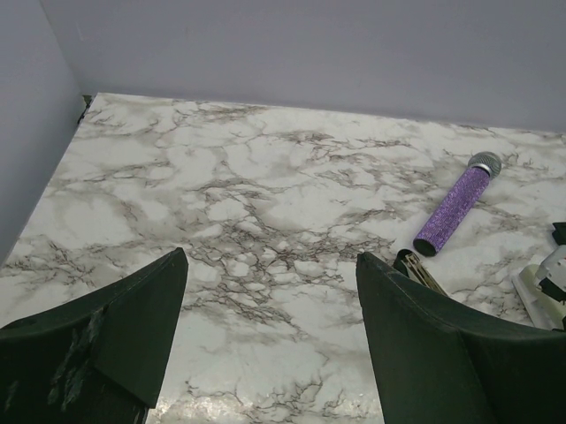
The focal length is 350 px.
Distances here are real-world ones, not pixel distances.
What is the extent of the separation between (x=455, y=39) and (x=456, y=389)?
2.118 ft

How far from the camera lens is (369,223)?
51.7 cm

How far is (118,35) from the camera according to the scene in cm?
56.7

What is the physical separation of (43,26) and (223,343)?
0.557m

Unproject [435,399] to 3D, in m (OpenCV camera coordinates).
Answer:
(0.031, 0.038, 0.072)

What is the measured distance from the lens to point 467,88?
63.2 centimetres

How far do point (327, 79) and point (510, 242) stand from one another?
406mm

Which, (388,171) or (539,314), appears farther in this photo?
(388,171)

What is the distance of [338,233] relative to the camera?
0.502 metres

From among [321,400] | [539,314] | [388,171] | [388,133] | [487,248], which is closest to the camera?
[321,400]

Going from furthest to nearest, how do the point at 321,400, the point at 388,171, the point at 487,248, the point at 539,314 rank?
the point at 388,171 > the point at 487,248 > the point at 539,314 > the point at 321,400

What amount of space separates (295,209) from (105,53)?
0.430 metres

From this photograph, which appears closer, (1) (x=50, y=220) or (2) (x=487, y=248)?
(1) (x=50, y=220)

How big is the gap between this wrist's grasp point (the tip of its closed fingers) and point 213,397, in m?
0.284

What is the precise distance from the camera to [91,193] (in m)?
0.501

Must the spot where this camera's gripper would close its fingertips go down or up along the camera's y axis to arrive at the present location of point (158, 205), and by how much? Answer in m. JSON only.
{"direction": "up", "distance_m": 0.034}

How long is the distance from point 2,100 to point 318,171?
45.7 cm

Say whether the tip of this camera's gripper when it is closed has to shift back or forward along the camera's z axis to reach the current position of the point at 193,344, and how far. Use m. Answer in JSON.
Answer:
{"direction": "forward", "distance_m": 0.244}

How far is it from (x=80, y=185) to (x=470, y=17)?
2.137ft

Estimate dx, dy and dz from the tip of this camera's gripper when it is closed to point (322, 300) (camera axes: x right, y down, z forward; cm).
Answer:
(5.3, 8.8, 29.0)

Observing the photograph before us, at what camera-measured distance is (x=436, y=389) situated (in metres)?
0.071

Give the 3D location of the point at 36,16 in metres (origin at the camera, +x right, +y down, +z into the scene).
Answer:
(-0.377, -0.303, 0.520)

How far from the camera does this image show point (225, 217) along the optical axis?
19.65 inches

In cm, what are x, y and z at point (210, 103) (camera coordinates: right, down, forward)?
(-14.0, -21.1, 64.7)

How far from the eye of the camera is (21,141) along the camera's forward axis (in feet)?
1.627

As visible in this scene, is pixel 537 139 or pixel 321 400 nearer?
pixel 321 400

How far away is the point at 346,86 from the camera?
0.635 metres
